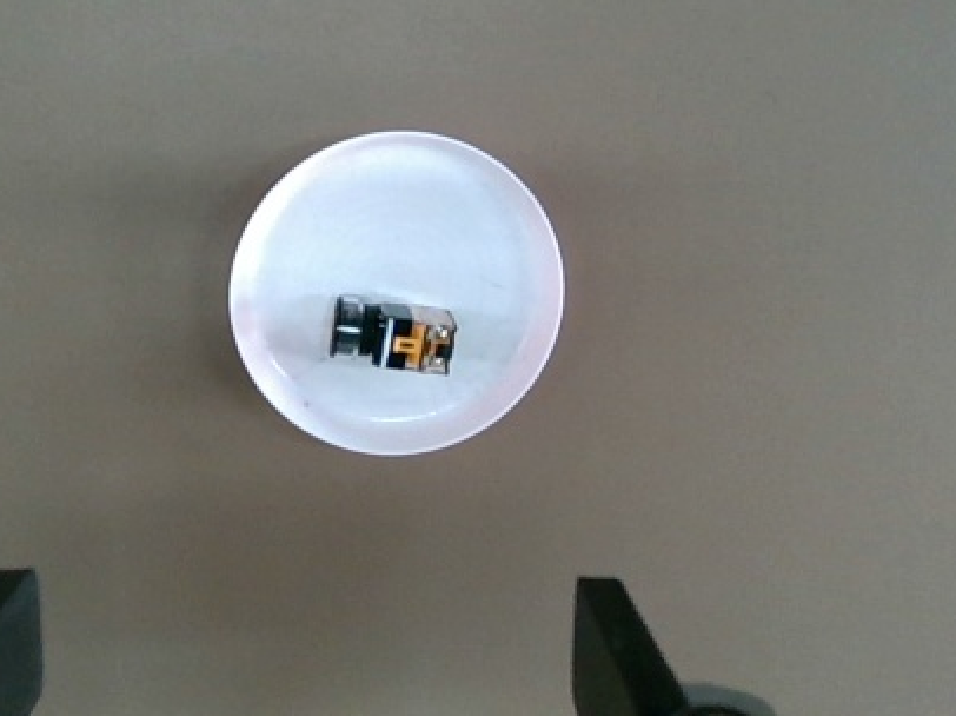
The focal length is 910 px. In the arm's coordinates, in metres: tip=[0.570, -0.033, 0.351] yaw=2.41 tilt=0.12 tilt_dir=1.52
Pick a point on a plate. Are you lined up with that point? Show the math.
Plate: at (413, 217)
Where the gripper would land: (301, 246)
Error right in the image ≈ 0.062 m
Error up in the image ≈ 0.014 m
Image right, in the arm's axes = (cos(yaw), sin(yaw)) = (cos(2.41), sin(2.41)) = (-0.744, 0.668)
Image up, in the arm's axes = (-sin(yaw), cos(yaw)) = (-0.668, -0.744)
Move = error right × image right + error up × image up = 0.062 × (-0.744, 0.668) + 0.014 × (-0.668, -0.744) = (-0.055, 0.031) m
Goal = tip + move = (0.570, -0.033) + (-0.055, 0.031) = (0.515, -0.002) m
Length of the move = √((-0.055)² + 0.031²) = 0.063 m
Lined up (within 0.02 m)? 0.063 ≥ 0.02, so no
